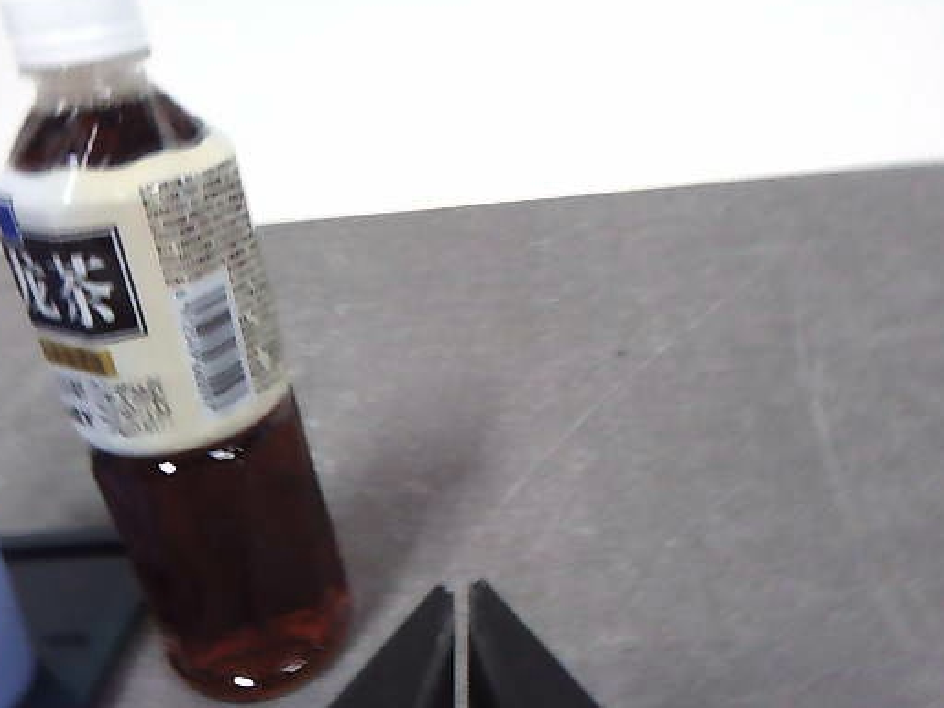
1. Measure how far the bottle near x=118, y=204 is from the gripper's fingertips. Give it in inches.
approx. 4.7 inches
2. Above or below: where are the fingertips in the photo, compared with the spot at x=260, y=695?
above
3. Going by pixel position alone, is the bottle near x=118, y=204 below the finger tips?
no
